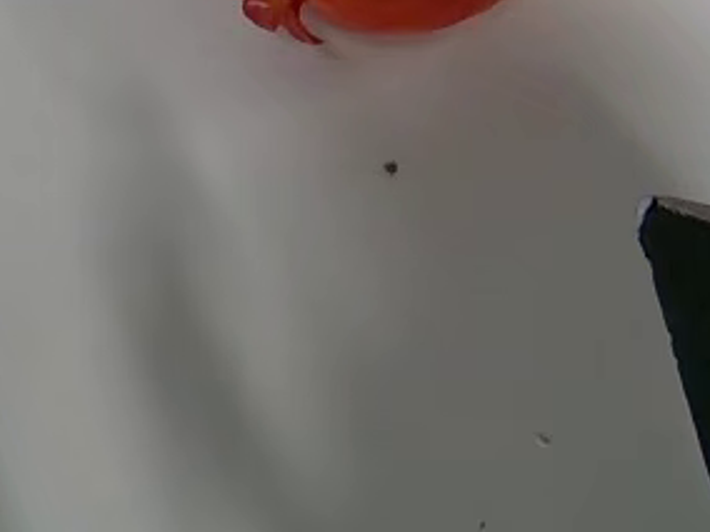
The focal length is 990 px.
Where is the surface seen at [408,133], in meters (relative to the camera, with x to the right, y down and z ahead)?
(0.009, -0.025, 0.183)

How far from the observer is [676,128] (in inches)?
6.89

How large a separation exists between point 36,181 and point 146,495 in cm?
6.6

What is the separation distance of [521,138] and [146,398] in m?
0.08

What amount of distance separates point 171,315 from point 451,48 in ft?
0.24

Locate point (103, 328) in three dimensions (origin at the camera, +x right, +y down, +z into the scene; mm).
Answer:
(-48, 12, 186)

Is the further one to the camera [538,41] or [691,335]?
[538,41]

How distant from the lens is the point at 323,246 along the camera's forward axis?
182mm

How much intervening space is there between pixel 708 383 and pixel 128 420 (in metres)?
0.11

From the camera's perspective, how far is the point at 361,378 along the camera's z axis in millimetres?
176

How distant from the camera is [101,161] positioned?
19.3cm

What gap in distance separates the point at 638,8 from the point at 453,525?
96mm

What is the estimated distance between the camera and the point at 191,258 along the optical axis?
0.610 ft

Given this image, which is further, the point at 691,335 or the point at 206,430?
the point at 206,430

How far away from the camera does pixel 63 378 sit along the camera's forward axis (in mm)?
185

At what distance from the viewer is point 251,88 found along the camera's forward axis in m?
0.19

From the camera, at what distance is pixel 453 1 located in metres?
0.16

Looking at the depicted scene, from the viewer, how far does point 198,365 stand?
0.595 feet

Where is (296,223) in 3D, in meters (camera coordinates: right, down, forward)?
(-0.011, -0.008, 0.184)

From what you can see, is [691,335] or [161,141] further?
[161,141]

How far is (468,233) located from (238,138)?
47 mm
